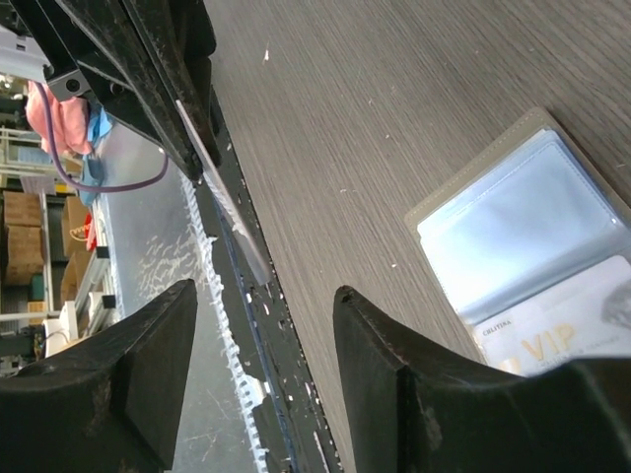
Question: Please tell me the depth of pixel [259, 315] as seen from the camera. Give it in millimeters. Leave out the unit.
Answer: 440

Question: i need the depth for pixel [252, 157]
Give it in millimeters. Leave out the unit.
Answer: 459

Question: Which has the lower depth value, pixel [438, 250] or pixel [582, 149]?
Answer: pixel [582, 149]

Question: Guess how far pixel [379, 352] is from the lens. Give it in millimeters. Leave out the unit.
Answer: 90

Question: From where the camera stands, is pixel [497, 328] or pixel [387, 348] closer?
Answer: pixel [387, 348]

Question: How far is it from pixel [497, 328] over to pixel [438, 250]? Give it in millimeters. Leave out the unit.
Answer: 55

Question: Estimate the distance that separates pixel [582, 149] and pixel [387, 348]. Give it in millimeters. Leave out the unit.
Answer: 193

